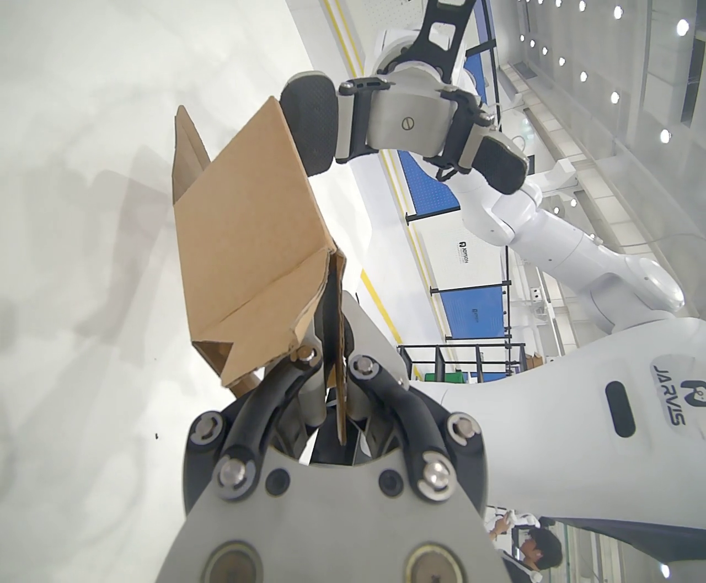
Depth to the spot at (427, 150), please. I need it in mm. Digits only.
192
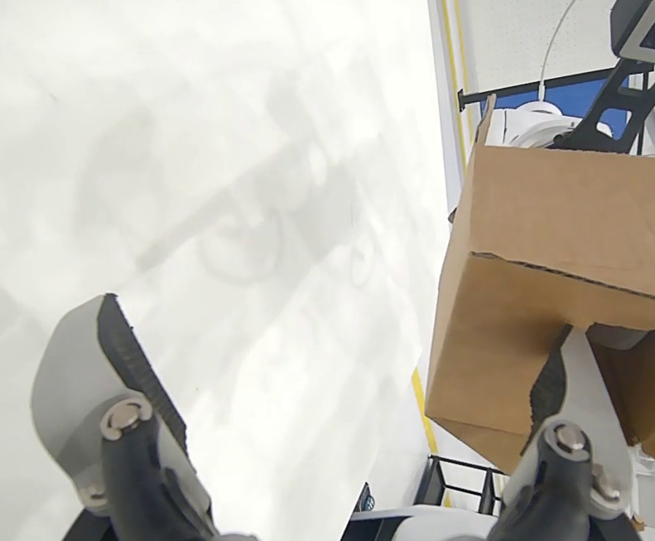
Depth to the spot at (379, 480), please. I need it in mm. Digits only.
1855
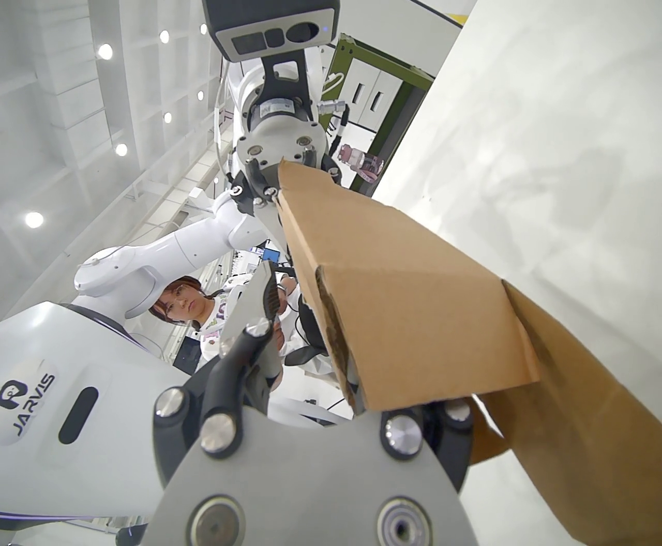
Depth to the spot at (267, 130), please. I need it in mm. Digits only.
194
